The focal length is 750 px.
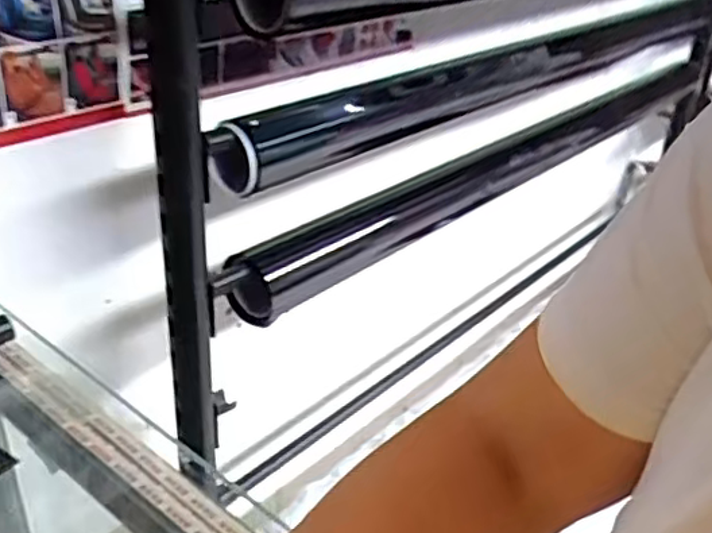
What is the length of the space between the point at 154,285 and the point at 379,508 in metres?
0.717

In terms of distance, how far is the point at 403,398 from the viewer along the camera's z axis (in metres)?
1.625

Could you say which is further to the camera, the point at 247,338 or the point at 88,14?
the point at 247,338

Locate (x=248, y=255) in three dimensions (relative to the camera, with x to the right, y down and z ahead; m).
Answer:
(-0.133, -0.013, 0.927)

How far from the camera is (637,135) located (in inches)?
83.17

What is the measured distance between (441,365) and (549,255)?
1.626 ft

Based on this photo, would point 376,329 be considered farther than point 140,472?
Yes

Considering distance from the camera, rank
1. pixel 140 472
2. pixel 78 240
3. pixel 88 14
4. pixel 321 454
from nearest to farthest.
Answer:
pixel 140 472, pixel 88 14, pixel 78 240, pixel 321 454

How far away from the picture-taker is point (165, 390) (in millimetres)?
1057

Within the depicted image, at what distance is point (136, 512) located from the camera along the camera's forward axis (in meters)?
0.530

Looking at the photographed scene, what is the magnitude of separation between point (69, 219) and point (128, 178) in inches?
3.37

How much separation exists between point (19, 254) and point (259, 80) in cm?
37.0

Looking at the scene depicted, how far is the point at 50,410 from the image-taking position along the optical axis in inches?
23.35

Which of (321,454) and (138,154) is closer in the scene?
(138,154)

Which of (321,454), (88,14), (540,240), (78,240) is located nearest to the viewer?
(88,14)

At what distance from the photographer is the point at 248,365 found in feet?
3.990

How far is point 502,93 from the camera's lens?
1.212m

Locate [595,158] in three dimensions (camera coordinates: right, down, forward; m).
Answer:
(0.666, -0.300, 2.081)

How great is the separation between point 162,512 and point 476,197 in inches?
31.21

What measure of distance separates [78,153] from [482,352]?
107.5 cm

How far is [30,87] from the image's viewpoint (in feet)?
2.541

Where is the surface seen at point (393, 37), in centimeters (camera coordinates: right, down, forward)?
(5.6, -34.3, 112.2)

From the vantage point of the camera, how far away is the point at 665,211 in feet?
0.923
